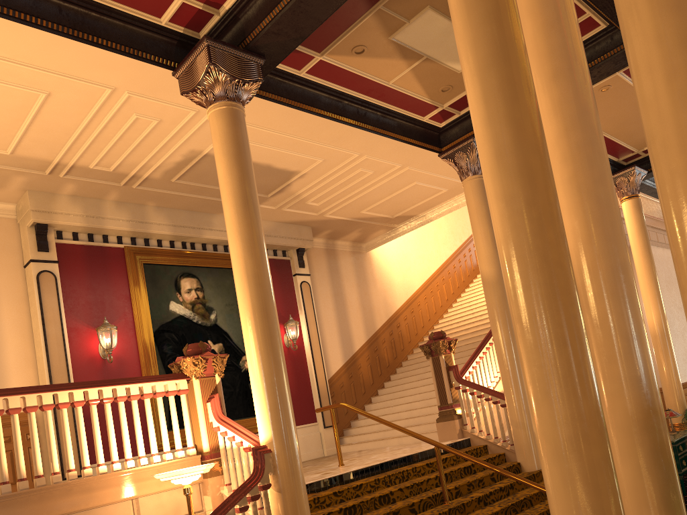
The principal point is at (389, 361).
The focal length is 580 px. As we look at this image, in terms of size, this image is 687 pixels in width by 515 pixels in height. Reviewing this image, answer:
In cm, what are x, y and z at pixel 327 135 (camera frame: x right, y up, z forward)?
(-95, 332, 857)

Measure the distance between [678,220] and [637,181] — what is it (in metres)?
10.0

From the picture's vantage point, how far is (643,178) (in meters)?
11.5

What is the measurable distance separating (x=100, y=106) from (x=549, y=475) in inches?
267

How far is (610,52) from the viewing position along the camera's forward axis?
23.4 feet

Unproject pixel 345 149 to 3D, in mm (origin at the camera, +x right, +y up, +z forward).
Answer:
(-738, 3305, 9110)

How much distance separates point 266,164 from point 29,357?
14.9ft

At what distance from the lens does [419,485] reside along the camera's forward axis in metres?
7.29

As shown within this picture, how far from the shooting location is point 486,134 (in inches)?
118

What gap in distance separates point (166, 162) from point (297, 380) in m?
4.88

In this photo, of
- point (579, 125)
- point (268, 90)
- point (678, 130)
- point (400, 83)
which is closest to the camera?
point (678, 130)

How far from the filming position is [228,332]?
35.5 ft

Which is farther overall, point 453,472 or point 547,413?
point 453,472

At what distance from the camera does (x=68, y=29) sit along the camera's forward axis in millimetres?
5078

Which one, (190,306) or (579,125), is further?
(190,306)

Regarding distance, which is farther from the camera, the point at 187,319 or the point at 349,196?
the point at 349,196

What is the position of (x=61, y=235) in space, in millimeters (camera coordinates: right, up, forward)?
(-5125, 1954, 9064)

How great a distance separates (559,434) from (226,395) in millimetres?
8600

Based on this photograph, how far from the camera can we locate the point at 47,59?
5.90 metres

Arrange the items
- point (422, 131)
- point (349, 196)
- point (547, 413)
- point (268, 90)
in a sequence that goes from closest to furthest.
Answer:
point (547, 413)
point (268, 90)
point (422, 131)
point (349, 196)

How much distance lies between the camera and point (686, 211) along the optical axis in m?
2.38

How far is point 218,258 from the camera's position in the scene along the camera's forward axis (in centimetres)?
1092

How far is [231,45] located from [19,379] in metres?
5.82
